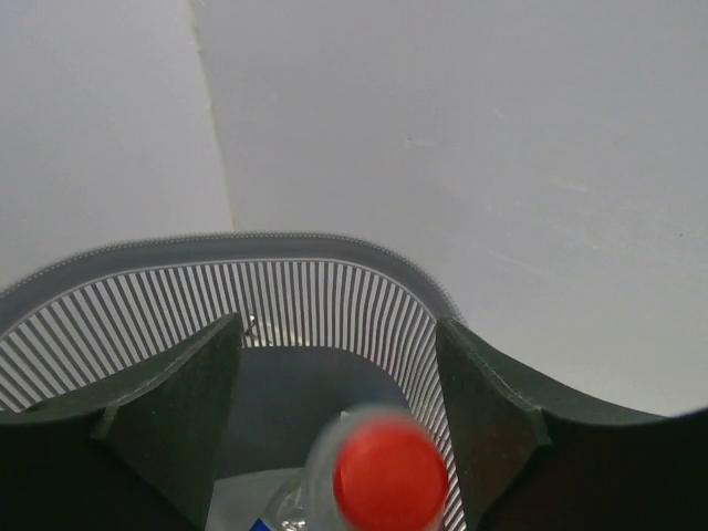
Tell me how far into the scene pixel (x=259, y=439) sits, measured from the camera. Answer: Somewhere near 15.7 inches.
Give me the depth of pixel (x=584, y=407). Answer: Pixel (x=584, y=407) sits about 2.9 inches away.
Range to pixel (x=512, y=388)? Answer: The depth is 3.3 inches.
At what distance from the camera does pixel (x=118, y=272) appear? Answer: The camera is 9.9 inches from pixel (x=118, y=272).
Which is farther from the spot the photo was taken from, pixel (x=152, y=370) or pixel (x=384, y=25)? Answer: Pixel (x=384, y=25) is the farther one.
